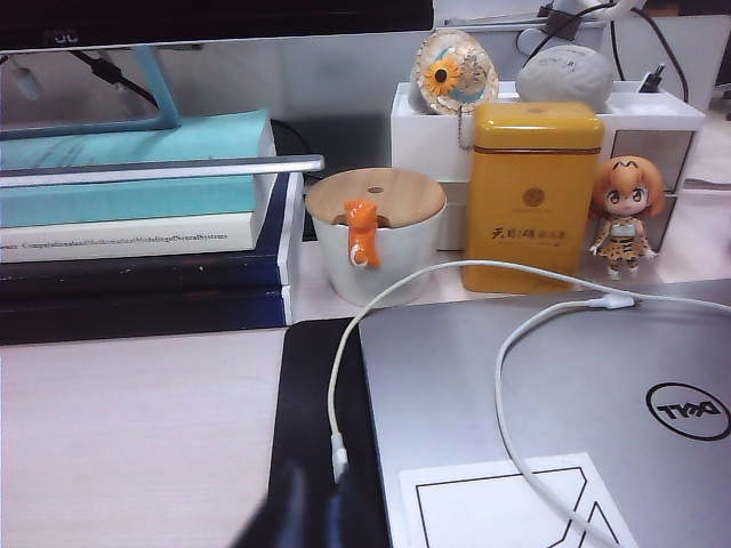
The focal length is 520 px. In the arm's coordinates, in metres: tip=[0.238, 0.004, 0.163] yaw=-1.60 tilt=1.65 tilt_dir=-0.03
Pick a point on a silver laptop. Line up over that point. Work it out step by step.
Silver laptop: pixel (548, 400)
Going straight down, the gripper lands: below the image
Gap right in the image ≈ 0.100 m
Gap up in the image ≈ 0.158 m
Image right, in the arm's axes = (cos(yaw), sin(yaw)) = (cos(-1.60), sin(-1.60)) = (-0.029, -1.000)
Image up, in the arm's axes = (-sin(yaw), cos(yaw)) = (1.000, -0.029)
Move = gap right * image right + gap up * image up = 0.100 * (-0.029, -1.000) + 0.158 * (1.000, -0.029) = (0.155, -0.105) m
Target = tip + move = (0.238, 0.004) + (0.155, -0.105) = (0.393, -0.101) m
Length of the move = sqrt(0.155^2 + (-0.105)^2) = 0.187 m
Lined up to begin with (within 0.02 m)? 0.187 >= 0.02, so no
